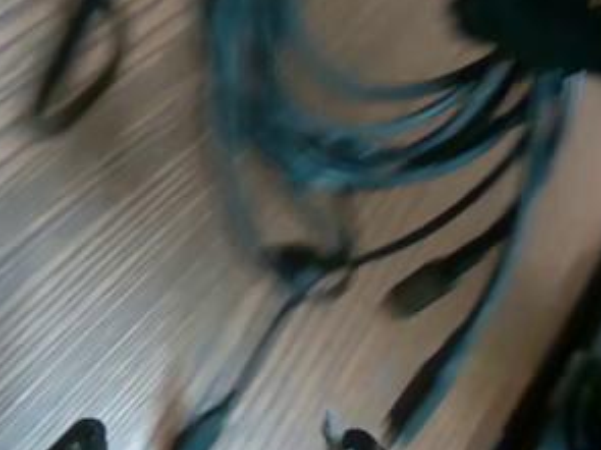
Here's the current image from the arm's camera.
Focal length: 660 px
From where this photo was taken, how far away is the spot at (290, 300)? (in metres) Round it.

0.33 m

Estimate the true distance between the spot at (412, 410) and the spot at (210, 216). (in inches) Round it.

7 in

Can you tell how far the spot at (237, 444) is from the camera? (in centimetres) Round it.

31 cm

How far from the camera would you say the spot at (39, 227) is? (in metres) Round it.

0.25 m

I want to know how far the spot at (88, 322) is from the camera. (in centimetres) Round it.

26 cm

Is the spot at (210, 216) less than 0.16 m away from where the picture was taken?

No

